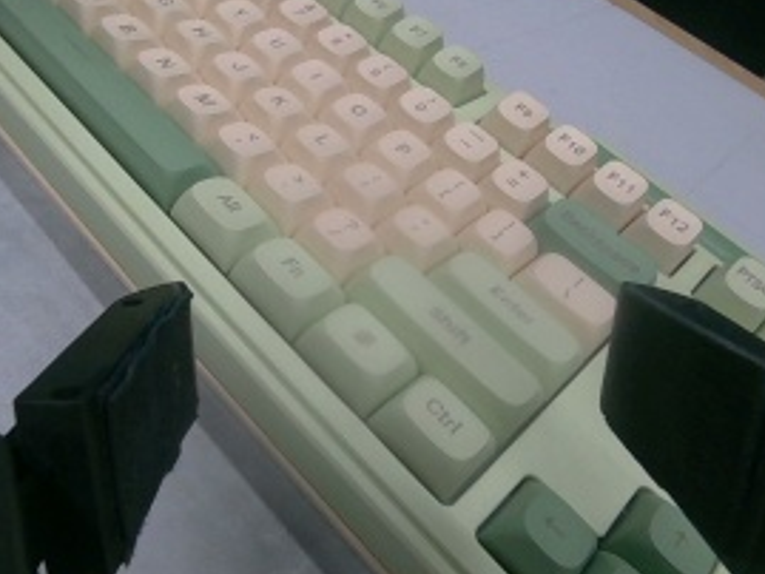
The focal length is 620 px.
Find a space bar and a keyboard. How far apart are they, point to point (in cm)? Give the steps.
Space bar: at (157, 154), depth ~ 15.3 cm
Keyboard: at (297, 160), depth ~ 16.9 cm
Gap across the image ~ 3.3 cm
Depth gap = 16.9 - 15.3 = 1.6 cm
Total distance = sqrt(gap across the image**2 + depth gap**2) = sqrt(3.3**2 + 1.6**2) = 3.7 cm
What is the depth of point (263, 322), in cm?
13.8
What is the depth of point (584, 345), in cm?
15.2
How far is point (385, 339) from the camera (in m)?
0.134
